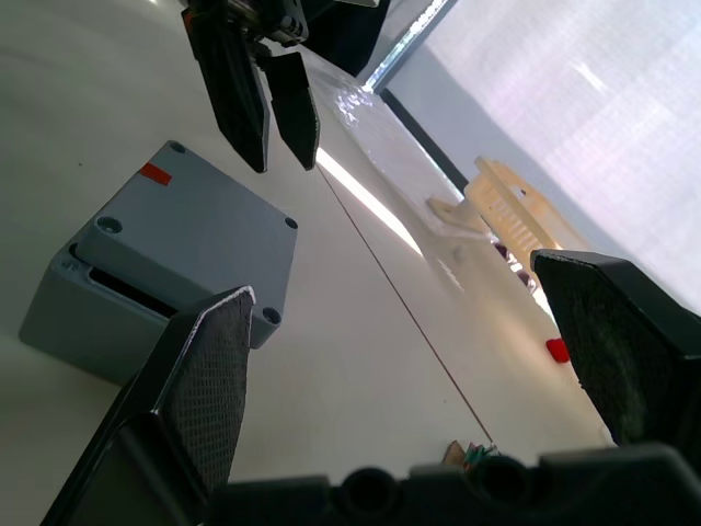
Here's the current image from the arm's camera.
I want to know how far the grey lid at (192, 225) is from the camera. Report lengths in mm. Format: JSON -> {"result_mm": 148}
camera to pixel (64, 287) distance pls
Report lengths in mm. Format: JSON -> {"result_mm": 120}
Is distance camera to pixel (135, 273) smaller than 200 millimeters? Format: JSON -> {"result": true}
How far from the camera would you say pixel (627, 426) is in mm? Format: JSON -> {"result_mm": 69}
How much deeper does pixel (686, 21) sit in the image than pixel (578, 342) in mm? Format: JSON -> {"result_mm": 715}
